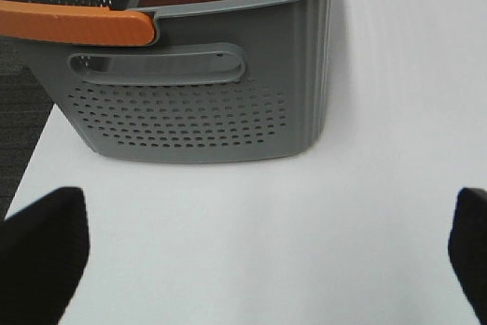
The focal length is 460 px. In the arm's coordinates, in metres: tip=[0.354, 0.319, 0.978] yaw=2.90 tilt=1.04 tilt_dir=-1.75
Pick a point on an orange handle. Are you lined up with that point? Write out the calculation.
Orange handle: pixel (31, 7)
Going straight down, the gripper lands: below the picture
Error right in the picture ≈ -0.150 m
Error up in the picture ≈ 0.168 m
Picture right, in the arm's axes = (cos(yaw), sin(yaw)) = (cos(2.90), sin(2.90)) = (-0.971, 0.239)
Picture up, in the arm's axes = (-sin(yaw), cos(yaw)) = (-0.239, -0.971)
Move = error right × picture right + error up × picture up = -0.150 × (-0.971, 0.239) + 0.168 × (-0.239, -0.971) = (0.105, -0.199) m
Goal = tip + move = (0.354, 0.319) + (0.105, -0.199) = (0.459, 0.120) m
Length of the move = √(0.105² + (-0.199)²) = 0.225 m
Lined up (within 0.02 m)? 0.225 ≥ 0.02, so no
